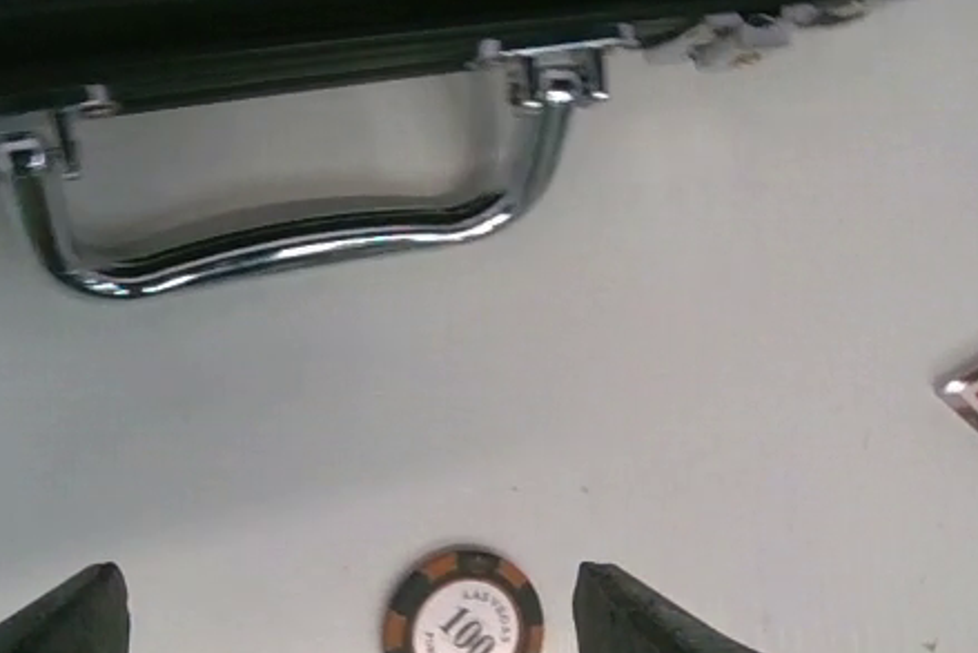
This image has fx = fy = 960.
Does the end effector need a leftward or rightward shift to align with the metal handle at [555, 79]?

Horizontally, the metal handle at [555, 79] is offset from the gripper to the right.

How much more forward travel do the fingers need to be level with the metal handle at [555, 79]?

The fingertips would come level with the metal handle at [555, 79] after a forward move of 9.8 centimetres.

